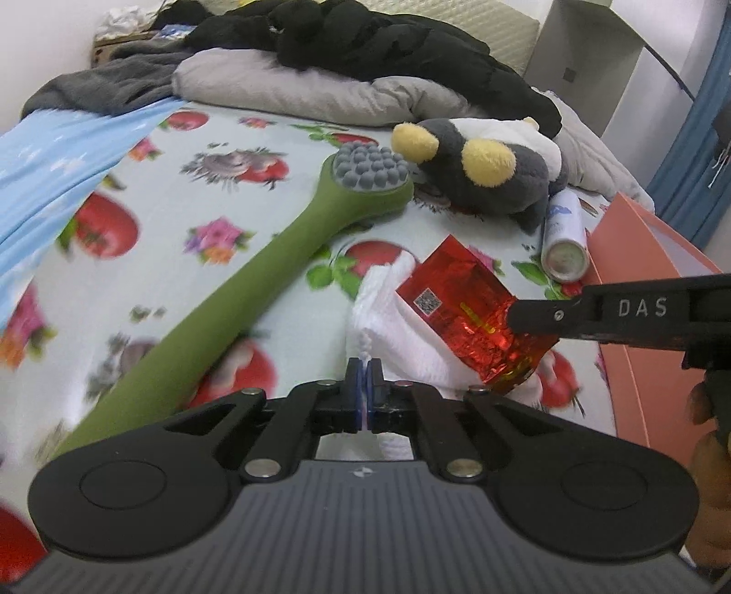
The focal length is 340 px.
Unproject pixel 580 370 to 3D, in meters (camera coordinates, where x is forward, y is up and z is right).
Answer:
(0.264, -0.077, 0.199)

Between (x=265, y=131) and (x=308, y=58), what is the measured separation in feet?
0.76

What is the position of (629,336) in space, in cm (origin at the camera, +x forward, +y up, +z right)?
(9.7, -1.8, 9.7)

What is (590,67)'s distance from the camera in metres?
1.45

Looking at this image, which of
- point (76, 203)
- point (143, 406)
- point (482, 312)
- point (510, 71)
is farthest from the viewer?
point (510, 71)

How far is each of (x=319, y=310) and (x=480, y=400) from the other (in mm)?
169

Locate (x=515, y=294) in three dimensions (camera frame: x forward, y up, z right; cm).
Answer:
(32.0, -0.7, 15.0)

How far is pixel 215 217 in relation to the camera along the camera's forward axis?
11.18 inches

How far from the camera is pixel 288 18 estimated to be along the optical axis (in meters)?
0.46

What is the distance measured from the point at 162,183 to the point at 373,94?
0.37 m

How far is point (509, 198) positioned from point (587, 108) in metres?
1.97

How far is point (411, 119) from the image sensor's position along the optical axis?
1.744ft

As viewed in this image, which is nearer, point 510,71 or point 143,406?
point 143,406

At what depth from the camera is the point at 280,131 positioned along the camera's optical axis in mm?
426

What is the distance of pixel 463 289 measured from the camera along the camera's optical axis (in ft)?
0.65

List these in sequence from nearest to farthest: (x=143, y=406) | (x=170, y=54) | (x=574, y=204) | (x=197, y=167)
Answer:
(x=143, y=406) → (x=197, y=167) → (x=574, y=204) → (x=170, y=54)

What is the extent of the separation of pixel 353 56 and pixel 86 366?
613 mm

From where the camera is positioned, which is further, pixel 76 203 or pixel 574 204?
pixel 574 204

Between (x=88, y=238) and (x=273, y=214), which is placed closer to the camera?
(x=88, y=238)

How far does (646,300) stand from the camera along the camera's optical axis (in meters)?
0.09

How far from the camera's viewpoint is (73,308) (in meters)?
0.17

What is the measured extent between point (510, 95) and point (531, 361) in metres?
0.51

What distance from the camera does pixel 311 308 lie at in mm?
244
